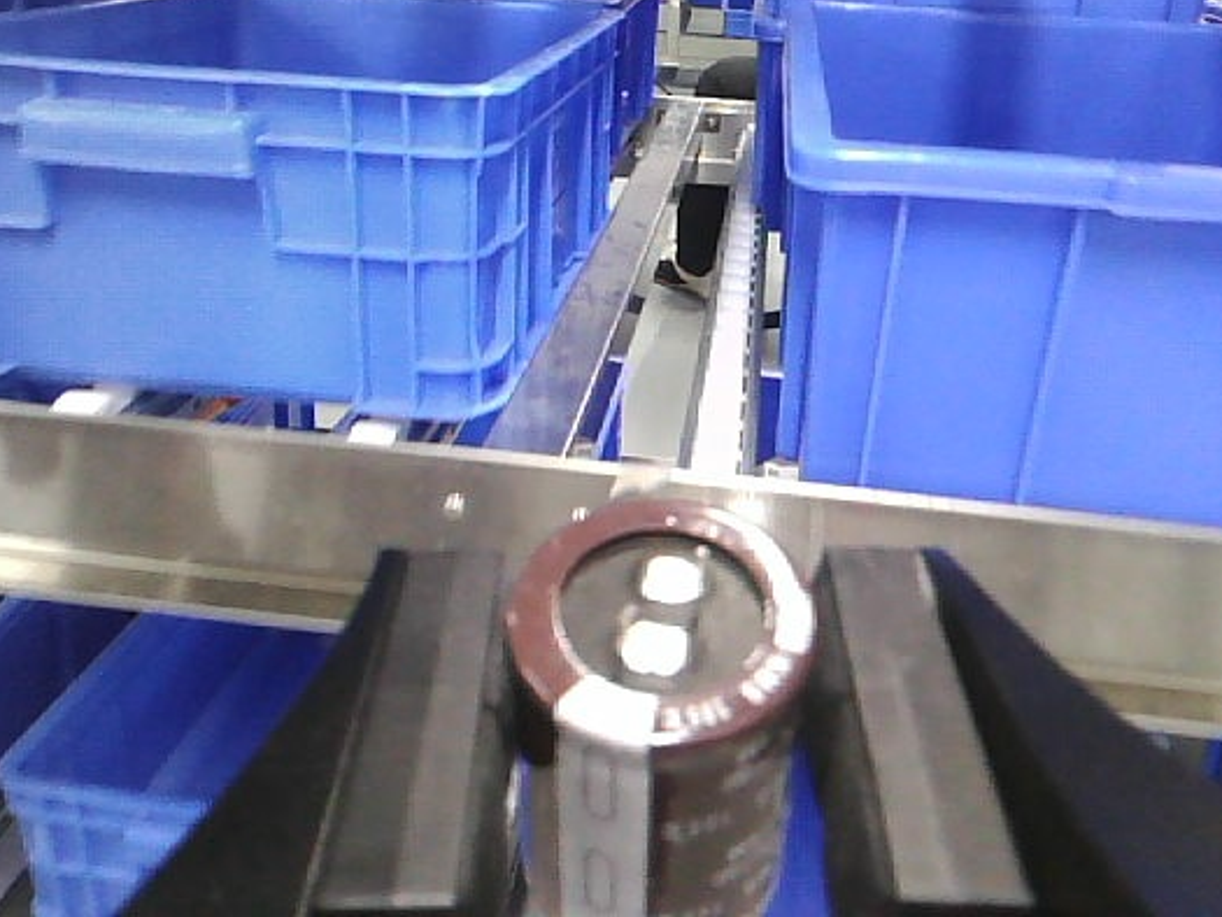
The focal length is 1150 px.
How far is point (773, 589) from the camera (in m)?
0.104
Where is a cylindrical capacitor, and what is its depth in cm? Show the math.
Location: (657, 620)
Edge pixels: (524, 708), (792, 708)
Apparent span = 792 - 524 = 268 px
True span ≈ 2.2 cm
Depth = focal length · true span / apparent span = 1150 · 2.2 / 268 = 9.4 cm
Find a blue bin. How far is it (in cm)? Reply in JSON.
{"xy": [275, 189], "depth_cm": 50.2}
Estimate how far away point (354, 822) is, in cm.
7.6
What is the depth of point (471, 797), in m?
0.080
